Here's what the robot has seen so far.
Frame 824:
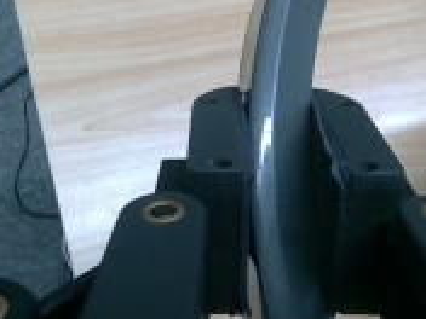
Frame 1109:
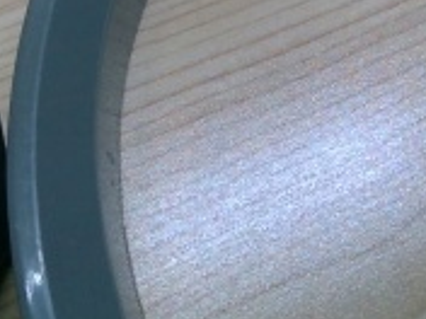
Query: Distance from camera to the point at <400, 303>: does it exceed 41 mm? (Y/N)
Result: Y.
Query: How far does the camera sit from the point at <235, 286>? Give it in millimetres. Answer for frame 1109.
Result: 92 mm.
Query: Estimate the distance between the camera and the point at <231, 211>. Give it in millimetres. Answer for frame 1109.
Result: 97 mm.
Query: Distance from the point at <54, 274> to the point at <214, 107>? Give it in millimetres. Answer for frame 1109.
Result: 46 mm.
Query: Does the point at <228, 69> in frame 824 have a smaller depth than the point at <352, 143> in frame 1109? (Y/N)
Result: N.
